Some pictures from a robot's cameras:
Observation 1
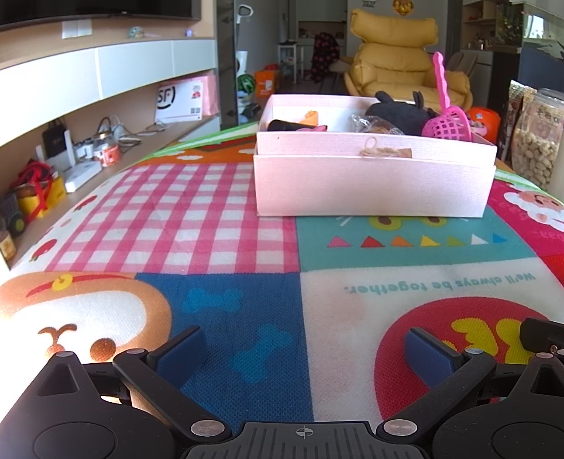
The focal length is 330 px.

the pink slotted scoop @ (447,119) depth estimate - 10.9 inches
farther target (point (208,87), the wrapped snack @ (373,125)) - Point (208,87)
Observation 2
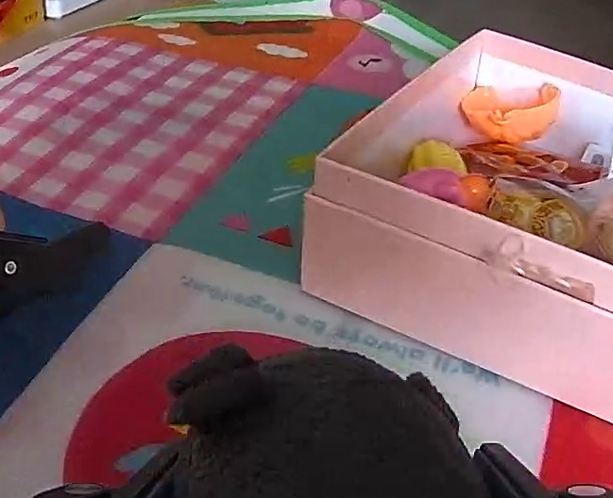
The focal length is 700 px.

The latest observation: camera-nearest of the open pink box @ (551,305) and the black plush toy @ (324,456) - The black plush toy
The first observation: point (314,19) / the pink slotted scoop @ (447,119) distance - 232.9 inches
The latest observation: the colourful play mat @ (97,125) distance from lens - 16.4 inches
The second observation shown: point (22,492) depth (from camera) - 8.7 inches
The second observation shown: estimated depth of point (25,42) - 46.9 inches
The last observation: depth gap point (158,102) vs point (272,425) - 13.3 inches
